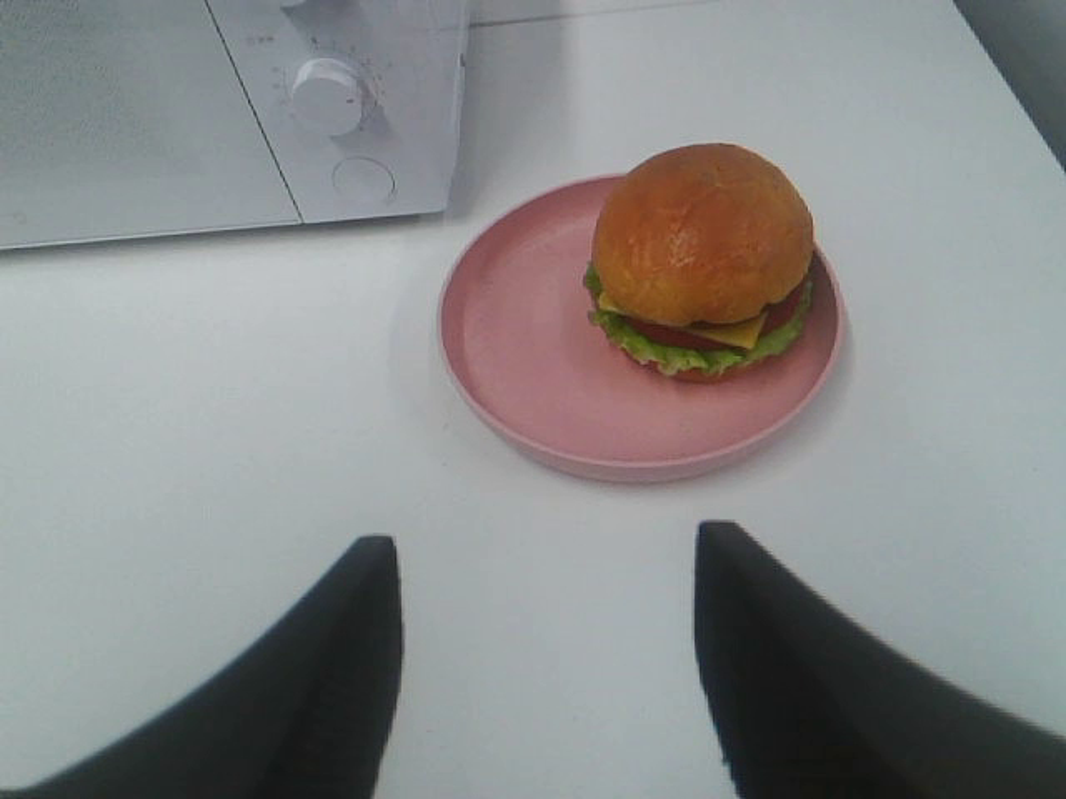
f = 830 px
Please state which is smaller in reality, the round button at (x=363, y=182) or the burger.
The round button
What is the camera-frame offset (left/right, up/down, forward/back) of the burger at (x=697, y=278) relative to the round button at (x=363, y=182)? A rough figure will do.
Right by 17 cm, down by 7 cm, back by 13 cm
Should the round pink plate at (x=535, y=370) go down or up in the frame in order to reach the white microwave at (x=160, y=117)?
Up
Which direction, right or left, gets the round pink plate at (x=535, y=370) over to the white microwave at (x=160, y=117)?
Left
